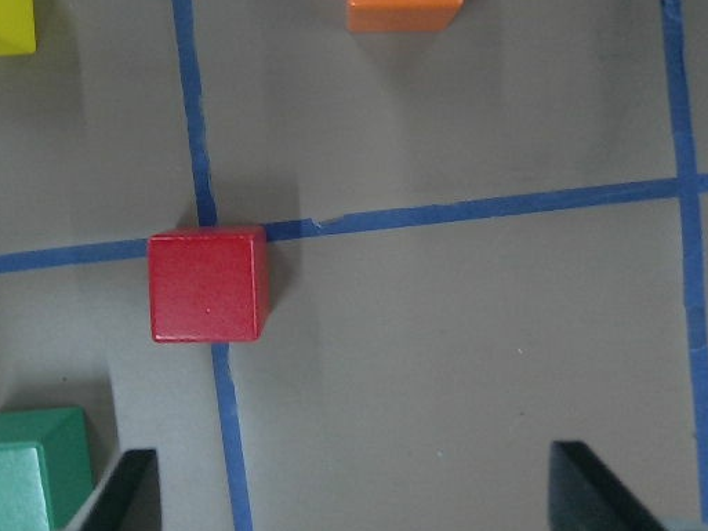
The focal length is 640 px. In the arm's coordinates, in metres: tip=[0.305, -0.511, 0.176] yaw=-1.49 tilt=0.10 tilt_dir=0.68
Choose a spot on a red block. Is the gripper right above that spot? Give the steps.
Red block: pixel (209, 272)
Where the gripper would land: (346, 335)
Offset right in the picture ≈ -0.061 m
Offset up in the picture ≈ 0.038 m
Picture right, in the arm's axes = (cos(yaw), sin(yaw)) = (cos(-1.49), sin(-1.49)) = (0.081, -0.997)
Picture up, in the arm's axes = (-sin(yaw), cos(yaw)) = (0.997, 0.081)
Move = offset right × picture right + offset up × picture up = -0.061 × (0.081, -0.997) + 0.038 × (0.997, 0.081) = (0.033, 0.064) m
Target = tip + move = (0.305, -0.511) + (0.033, 0.064) = (0.338, -0.447) m
Length of the move = √(0.033² + 0.064²) = 0.072 m
Lined up (within 0.02 m)? 0.072 ≥ 0.02, so no
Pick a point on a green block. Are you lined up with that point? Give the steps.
Green block: pixel (18, 472)
Where the gripper would land: (346, 335)
Offset right in the picture ≈ -0.153 m
Offset up in the picture ≈ -0.055 m
Picture right, in the arm's axes = (cos(yaw), sin(yaw)) = (cos(-1.49), sin(-1.49)) = (0.081, -0.997)
Picture up, in the arm's axes = (-sin(yaw), cos(yaw)) = (0.997, 0.081)
Move = offset right × picture right + offset up × picture up = -0.153 × (0.081, -0.997) + (-0.055) × (0.997, 0.081) = (-0.067, 0.148) m
Target = tip + move = (0.305, -0.511) + (-0.067, 0.148) = (0.238, -0.363) m
Length of the move = √((-0.067)² + 0.148²) = 0.162 m
Lined up (within 0.02 m)? 0.162 ≥ 0.02, so no
